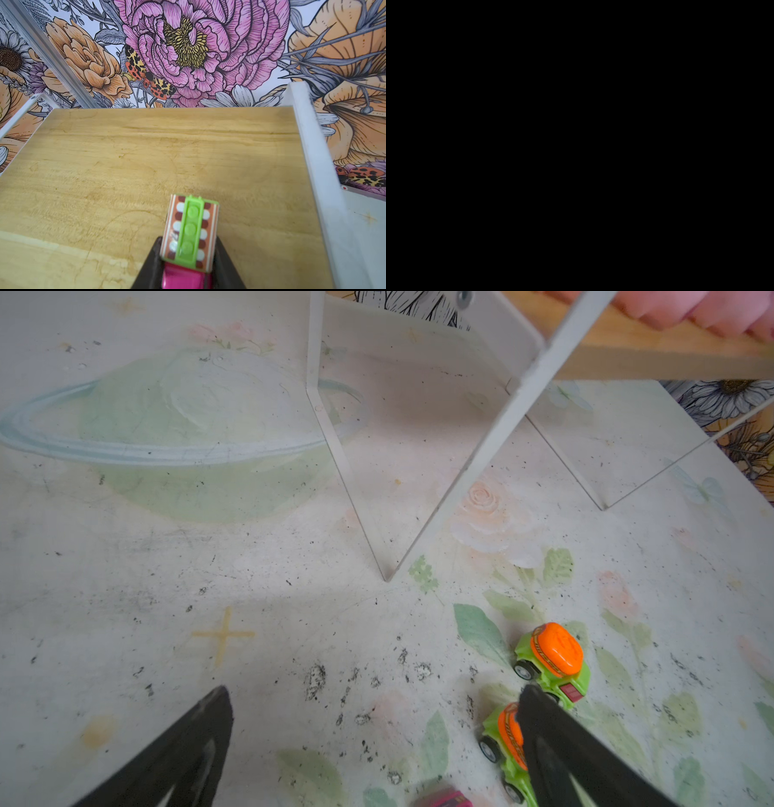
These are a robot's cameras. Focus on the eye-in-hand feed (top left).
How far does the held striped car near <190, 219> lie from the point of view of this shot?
Around 84 mm
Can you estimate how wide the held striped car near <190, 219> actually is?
Around 26 mm
